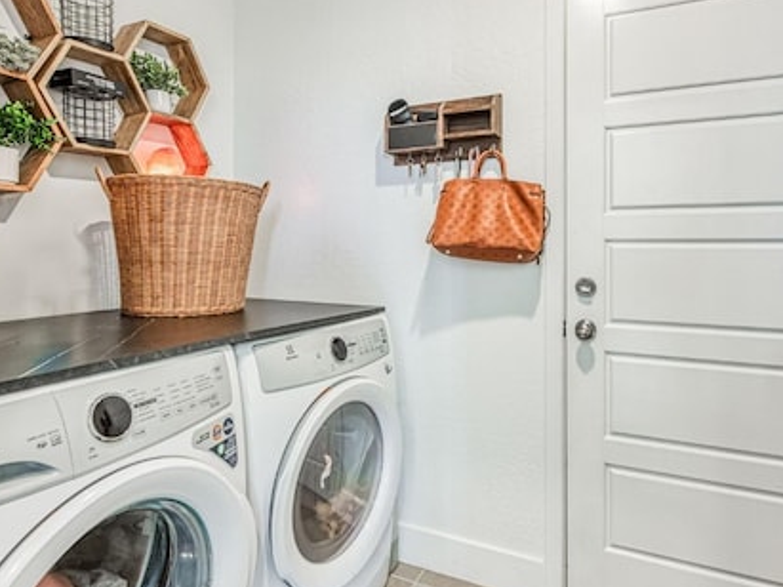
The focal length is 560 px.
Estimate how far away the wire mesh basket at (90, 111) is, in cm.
177.6
